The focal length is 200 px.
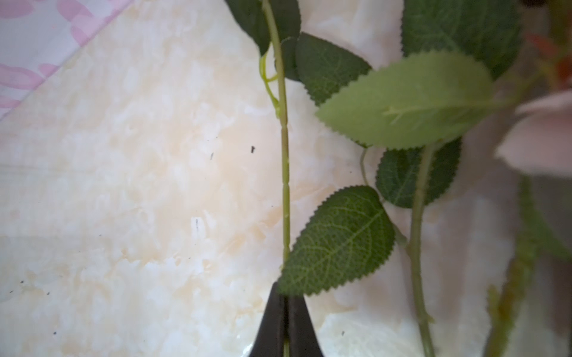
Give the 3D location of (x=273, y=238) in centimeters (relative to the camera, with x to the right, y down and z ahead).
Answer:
(-0.7, 3.4, 12.3)

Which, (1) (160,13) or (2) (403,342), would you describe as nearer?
(2) (403,342)

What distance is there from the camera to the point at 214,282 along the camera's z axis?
138 millimetres

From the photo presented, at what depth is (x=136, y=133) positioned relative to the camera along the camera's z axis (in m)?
0.18

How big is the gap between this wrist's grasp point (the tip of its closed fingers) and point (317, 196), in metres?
0.05

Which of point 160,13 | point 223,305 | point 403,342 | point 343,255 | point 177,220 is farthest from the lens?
point 160,13

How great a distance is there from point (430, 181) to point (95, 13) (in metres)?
0.36

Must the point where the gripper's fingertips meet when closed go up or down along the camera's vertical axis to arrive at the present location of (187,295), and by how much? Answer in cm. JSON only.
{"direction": "down", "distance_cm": 2.9}

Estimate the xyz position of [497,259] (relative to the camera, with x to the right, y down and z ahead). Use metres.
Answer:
(0.088, 0.031, 0.083)

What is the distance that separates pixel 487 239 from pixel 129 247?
0.24m

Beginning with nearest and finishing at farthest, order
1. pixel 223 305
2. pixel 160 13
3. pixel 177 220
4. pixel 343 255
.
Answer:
pixel 343 255 → pixel 223 305 → pixel 177 220 → pixel 160 13

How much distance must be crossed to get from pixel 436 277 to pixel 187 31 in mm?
227

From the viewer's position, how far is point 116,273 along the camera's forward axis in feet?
0.58

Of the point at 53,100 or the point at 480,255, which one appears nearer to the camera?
the point at 480,255

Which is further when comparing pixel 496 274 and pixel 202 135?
pixel 202 135

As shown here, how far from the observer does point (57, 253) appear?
8.52 inches

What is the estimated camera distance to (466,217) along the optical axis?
88 millimetres

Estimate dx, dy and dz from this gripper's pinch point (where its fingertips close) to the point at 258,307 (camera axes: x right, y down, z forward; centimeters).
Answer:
(-1.5, 2.4, 3.0)

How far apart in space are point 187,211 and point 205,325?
76 mm

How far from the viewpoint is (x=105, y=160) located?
0.640 feet

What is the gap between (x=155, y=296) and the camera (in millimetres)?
158

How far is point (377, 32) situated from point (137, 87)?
0.20m

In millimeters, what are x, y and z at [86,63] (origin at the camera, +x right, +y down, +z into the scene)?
(-219, -121, 221)

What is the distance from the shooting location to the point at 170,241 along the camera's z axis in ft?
0.51

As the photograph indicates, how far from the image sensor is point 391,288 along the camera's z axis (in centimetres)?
9.8

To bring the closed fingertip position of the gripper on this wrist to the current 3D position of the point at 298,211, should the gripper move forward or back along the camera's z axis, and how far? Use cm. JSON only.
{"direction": "forward", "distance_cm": 2.4}

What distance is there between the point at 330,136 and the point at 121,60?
223 mm
